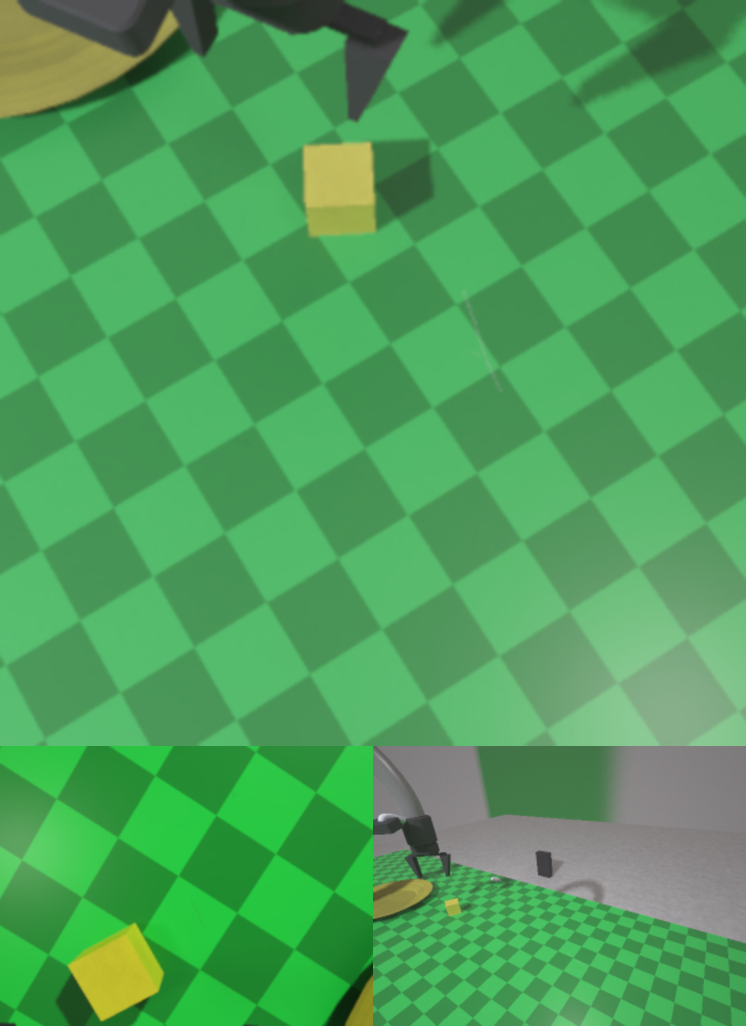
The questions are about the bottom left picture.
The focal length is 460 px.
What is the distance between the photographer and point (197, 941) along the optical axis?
10.22 inches

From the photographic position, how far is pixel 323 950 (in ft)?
0.845

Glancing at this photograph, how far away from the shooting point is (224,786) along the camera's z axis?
0.252 metres

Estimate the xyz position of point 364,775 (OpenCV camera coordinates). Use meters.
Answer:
(0.097, -0.059, 0.249)

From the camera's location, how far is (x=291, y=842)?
253 mm

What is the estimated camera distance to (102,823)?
0.255 metres

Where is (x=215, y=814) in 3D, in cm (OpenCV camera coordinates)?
(1.6, -3.9, 25.3)

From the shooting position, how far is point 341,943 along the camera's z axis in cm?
25.7

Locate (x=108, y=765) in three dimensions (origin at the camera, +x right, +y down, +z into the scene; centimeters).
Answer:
(-4.2, -6.4, 25.3)

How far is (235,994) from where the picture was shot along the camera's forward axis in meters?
0.262

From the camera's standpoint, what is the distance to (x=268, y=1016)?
0.262 meters

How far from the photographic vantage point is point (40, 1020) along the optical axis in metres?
0.267
